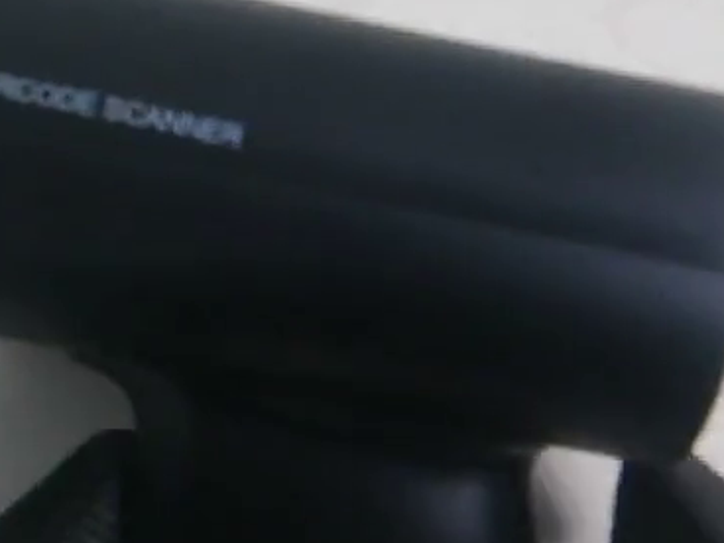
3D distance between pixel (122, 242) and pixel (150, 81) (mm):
14
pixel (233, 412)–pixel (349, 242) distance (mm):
25
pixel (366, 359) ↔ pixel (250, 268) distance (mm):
13
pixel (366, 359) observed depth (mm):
87
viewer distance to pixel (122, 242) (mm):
84
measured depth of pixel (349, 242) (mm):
82
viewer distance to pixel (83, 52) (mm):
86
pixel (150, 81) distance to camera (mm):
85
